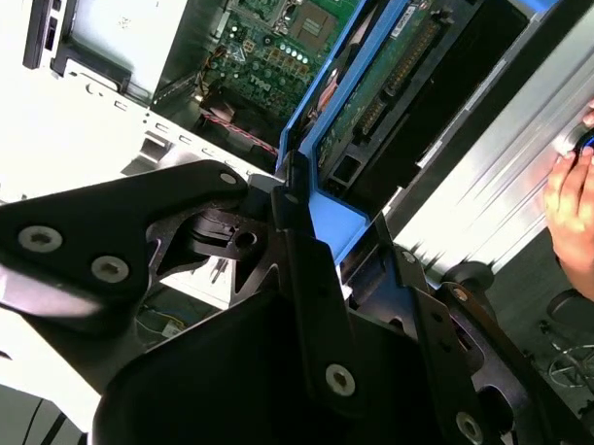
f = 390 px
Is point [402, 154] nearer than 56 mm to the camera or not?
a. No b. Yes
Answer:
a.
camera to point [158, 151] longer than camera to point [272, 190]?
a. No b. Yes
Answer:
b.
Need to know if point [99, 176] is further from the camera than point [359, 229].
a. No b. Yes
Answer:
b.
